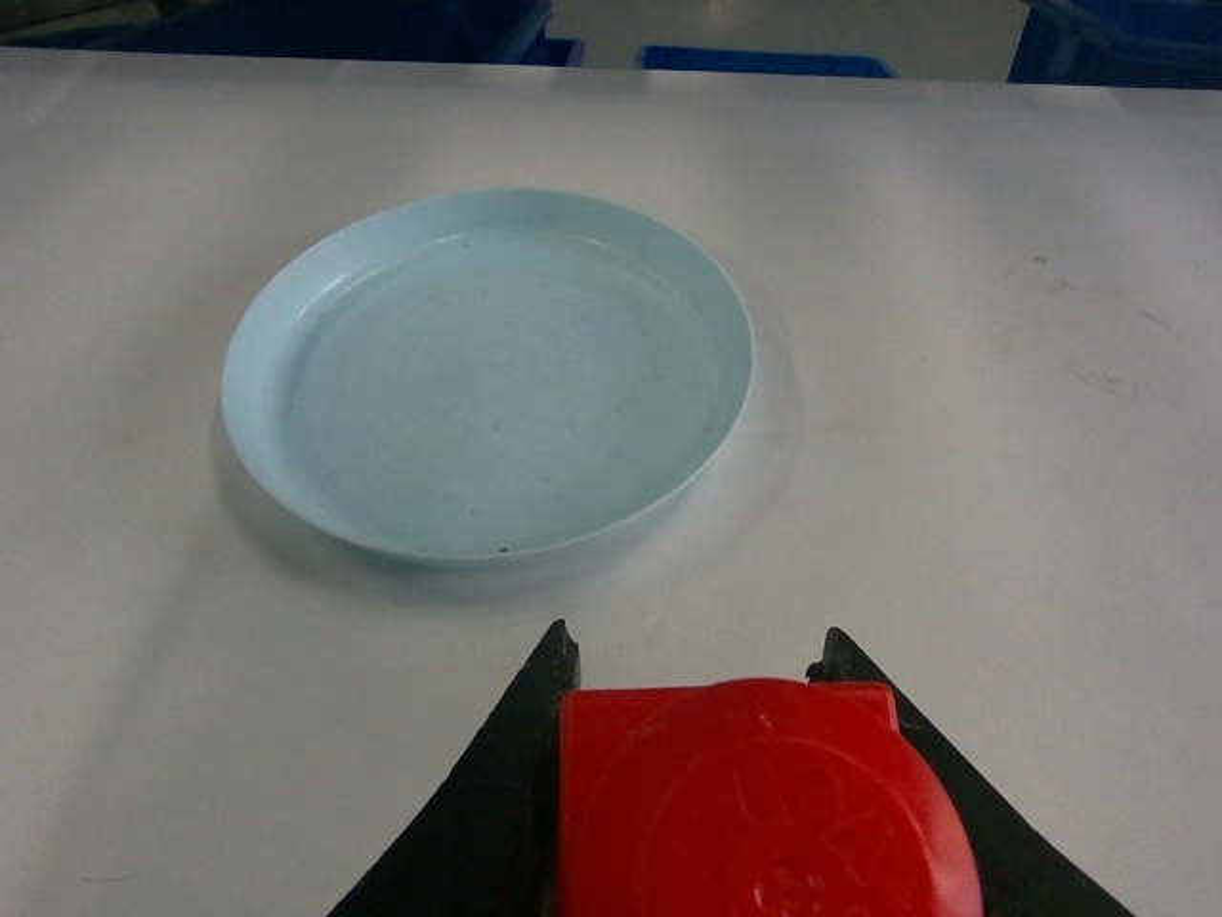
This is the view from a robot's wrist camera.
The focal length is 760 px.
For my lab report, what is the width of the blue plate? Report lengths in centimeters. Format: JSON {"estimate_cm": 18.2}
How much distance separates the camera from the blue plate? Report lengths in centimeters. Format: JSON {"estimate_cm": 28.4}
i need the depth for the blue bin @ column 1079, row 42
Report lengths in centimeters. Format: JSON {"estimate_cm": 70.2}
